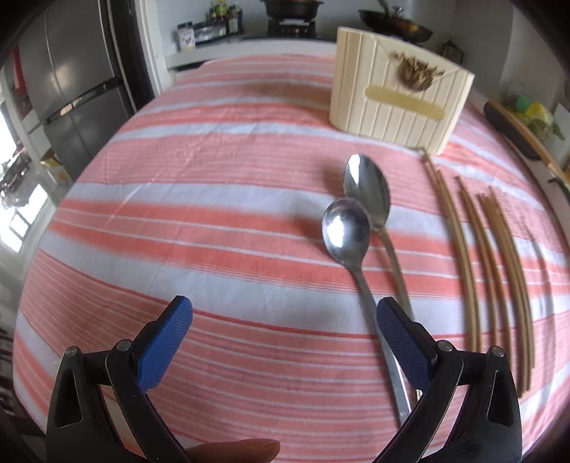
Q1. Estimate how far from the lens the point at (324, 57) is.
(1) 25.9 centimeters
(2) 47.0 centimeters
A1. 2

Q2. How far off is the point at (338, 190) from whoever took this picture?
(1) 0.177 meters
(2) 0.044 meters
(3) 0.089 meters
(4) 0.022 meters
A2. 1

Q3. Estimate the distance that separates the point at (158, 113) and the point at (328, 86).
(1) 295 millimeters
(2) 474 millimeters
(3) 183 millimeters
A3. 1

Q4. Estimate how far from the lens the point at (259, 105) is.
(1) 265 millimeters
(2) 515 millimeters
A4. 1

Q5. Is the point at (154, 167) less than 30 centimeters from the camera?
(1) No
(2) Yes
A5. 2

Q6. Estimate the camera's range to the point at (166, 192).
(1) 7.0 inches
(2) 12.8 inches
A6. 1

